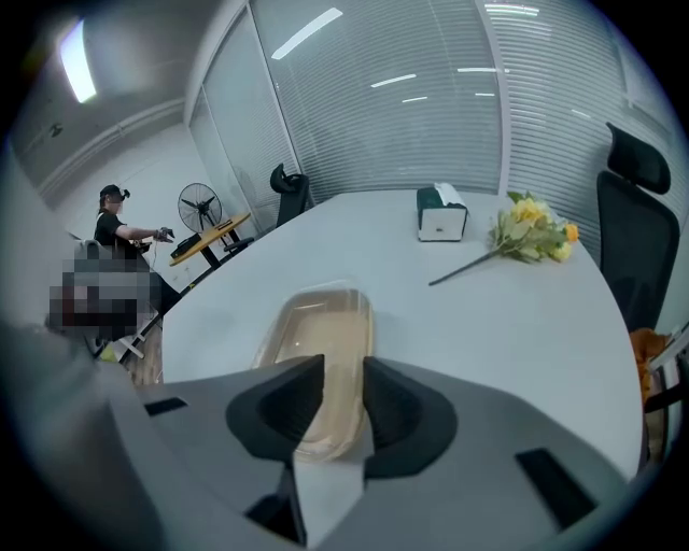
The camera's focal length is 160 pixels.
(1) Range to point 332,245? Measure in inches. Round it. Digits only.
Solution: 15
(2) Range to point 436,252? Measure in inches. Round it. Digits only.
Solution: 11
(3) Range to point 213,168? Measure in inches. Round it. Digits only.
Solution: 62
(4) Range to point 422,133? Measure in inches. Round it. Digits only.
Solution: 19
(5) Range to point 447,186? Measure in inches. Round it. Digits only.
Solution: 12
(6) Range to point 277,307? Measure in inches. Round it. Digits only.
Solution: 10
